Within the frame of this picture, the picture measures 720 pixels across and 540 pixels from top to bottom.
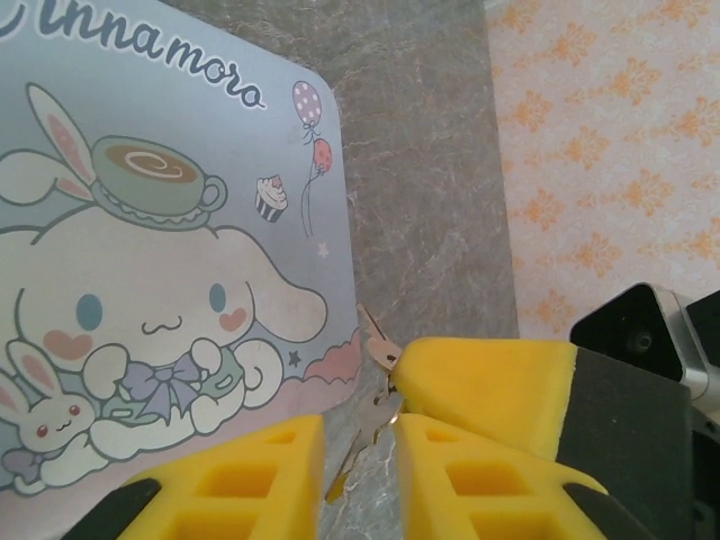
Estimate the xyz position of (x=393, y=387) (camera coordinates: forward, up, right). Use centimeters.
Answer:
(10.6, -2.8, 0.9)

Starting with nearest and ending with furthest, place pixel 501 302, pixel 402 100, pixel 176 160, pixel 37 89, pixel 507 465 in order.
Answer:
pixel 507 465
pixel 37 89
pixel 176 160
pixel 402 100
pixel 501 302

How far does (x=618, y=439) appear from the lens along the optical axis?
3.49 inches

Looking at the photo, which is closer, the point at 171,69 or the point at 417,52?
the point at 171,69

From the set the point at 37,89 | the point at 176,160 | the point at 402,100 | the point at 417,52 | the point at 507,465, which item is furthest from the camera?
the point at 417,52

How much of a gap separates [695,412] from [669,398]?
0.019 metres

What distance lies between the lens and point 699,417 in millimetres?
109

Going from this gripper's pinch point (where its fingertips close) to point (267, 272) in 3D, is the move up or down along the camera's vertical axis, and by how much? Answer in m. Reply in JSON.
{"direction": "up", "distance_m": 0.034}

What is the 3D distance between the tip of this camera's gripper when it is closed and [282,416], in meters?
0.058

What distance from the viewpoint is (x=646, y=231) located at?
1.790 feet

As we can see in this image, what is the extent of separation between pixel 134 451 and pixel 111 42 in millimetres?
100

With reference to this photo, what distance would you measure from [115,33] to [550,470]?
0.439ft

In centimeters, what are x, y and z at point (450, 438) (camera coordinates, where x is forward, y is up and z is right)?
(7.9, -3.0, 1.7)

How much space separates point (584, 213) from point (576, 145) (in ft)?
0.301

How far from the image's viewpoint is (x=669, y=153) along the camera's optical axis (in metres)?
0.528

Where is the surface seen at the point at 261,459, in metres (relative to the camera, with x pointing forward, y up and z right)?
(0.071, -0.031, -0.015)

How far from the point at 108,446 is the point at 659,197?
62.5 centimetres

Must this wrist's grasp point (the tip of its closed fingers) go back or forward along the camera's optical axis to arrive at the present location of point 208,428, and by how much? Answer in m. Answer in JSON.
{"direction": "forward", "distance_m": 0.029}

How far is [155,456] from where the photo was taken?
4.31 inches

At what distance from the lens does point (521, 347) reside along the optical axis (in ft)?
0.332

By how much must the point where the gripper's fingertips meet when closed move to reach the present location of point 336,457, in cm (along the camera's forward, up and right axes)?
(18.1, -8.1, -1.2)

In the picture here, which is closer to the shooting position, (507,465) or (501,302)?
(507,465)

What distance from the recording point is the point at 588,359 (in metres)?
0.099

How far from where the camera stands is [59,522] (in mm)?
92

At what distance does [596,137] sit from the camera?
0.575 meters

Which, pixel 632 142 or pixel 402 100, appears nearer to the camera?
pixel 402 100

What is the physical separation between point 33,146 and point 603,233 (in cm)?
62.1
